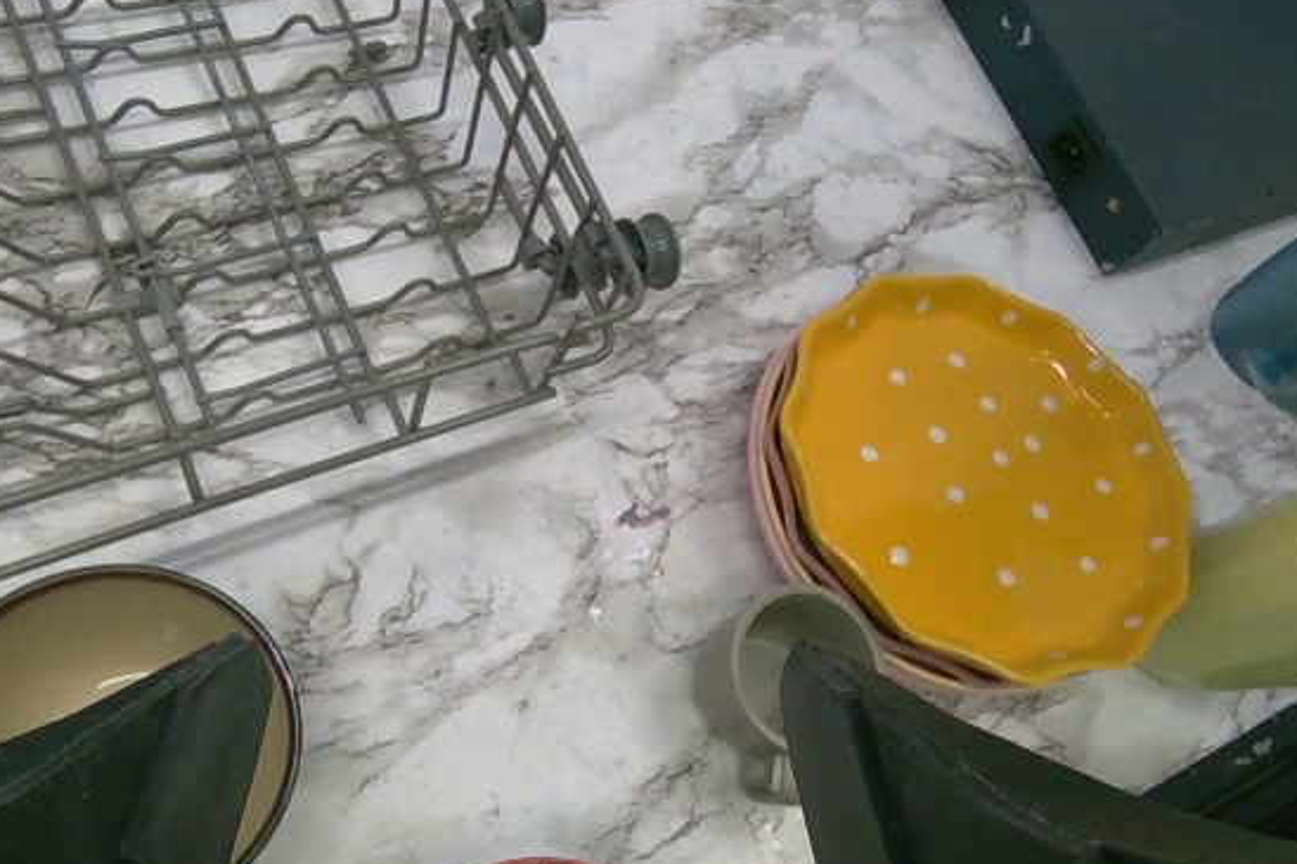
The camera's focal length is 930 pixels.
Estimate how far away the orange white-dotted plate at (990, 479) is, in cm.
39.1
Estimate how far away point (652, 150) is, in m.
0.48
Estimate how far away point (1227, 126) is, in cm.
54.2
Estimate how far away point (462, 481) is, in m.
0.40
